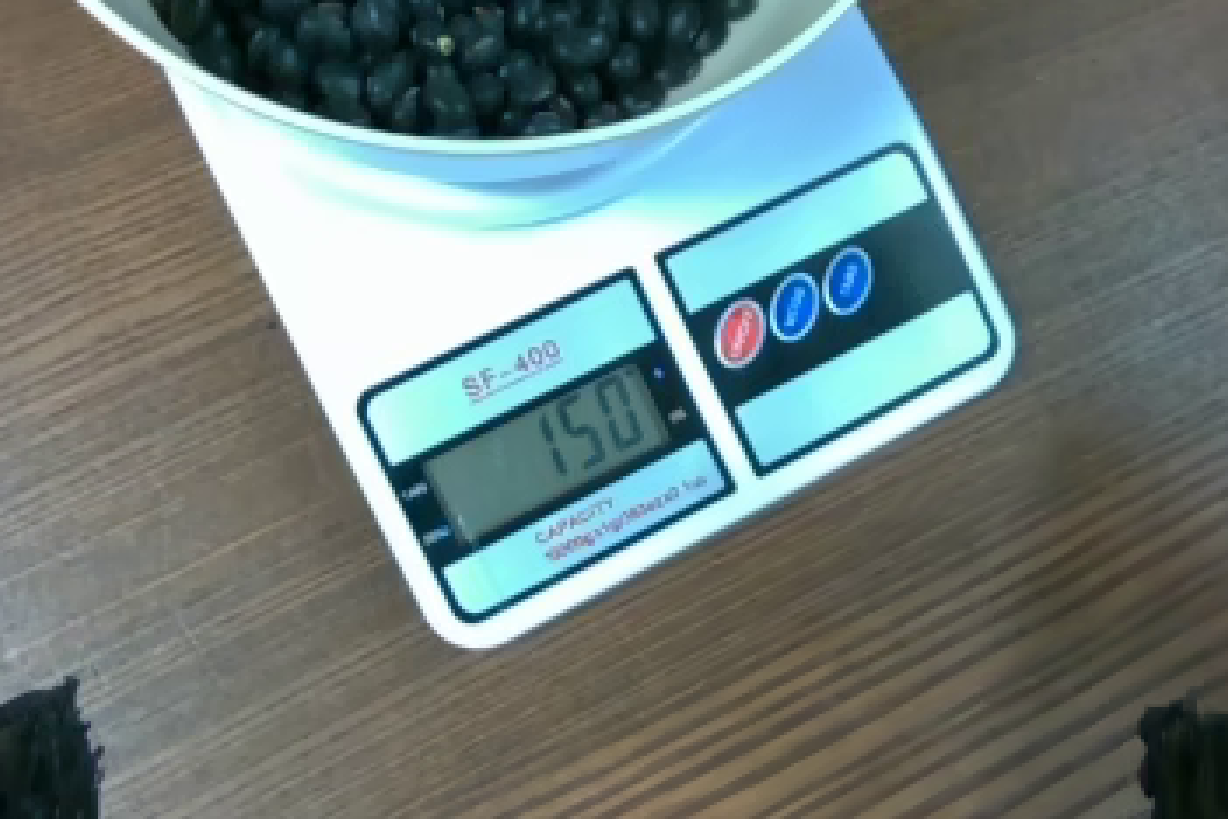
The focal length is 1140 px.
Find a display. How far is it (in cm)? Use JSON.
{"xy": [593, 428], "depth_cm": 25.5}
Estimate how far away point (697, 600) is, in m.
0.271
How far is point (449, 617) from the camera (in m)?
0.248
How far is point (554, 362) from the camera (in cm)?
25.4
